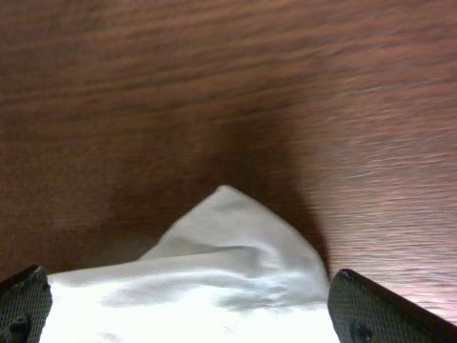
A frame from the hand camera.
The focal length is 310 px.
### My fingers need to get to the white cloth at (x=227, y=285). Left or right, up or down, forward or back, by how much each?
right 13mm, then down 9mm, then forward 9mm

